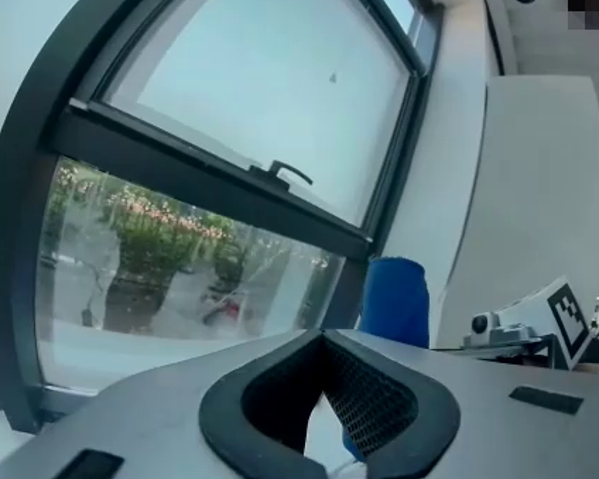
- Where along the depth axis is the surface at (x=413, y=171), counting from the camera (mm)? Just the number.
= 704
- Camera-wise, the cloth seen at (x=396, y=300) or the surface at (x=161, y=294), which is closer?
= cloth seen at (x=396, y=300)
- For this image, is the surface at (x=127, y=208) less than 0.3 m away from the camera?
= No.
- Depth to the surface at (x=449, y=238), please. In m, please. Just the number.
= 0.563
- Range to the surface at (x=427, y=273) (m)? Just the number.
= 0.595
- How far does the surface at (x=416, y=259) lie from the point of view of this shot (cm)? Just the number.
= 63.6
